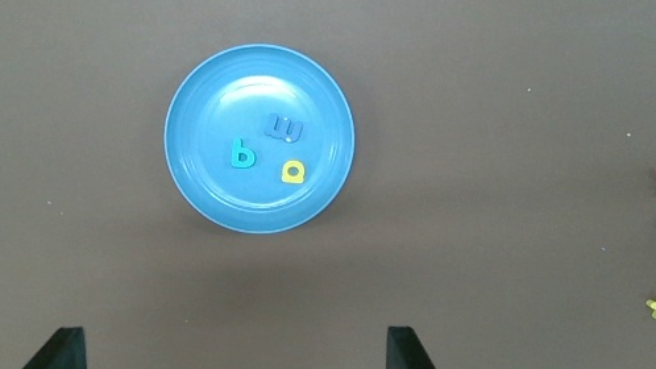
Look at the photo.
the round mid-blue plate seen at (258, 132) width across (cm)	20
